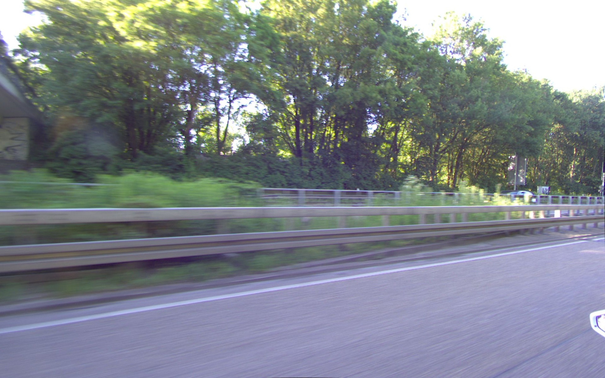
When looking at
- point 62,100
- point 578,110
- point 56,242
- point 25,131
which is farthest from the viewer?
point 578,110

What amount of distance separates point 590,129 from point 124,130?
70.7 m

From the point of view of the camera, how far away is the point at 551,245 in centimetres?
921

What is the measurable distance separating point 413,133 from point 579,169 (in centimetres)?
6078

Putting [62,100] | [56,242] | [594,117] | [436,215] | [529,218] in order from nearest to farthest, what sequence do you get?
[56,242] < [436,215] < [529,218] < [62,100] < [594,117]

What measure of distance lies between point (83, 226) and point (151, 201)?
3.26 ft

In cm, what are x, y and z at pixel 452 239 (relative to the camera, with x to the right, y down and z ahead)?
(404, 127, 849)

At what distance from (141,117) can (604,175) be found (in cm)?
8448

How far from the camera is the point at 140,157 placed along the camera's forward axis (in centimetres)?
2027

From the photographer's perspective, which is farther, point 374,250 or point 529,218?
point 529,218

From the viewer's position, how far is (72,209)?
4260 mm

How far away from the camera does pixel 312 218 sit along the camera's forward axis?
24.3 ft

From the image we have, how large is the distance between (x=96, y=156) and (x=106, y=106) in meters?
3.39

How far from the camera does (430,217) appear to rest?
9.40 metres

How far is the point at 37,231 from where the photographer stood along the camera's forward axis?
517 cm

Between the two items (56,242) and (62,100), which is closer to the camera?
(56,242)

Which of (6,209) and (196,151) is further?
(196,151)

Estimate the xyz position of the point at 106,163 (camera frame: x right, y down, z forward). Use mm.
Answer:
(-14454, -1981, 22570)

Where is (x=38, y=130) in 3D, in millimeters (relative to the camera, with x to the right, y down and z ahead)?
(-20400, -4483, 23735)

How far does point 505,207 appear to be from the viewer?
10126mm

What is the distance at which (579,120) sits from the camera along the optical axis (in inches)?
2127

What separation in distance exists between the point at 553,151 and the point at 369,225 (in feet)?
211

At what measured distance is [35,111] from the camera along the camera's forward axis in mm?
21134
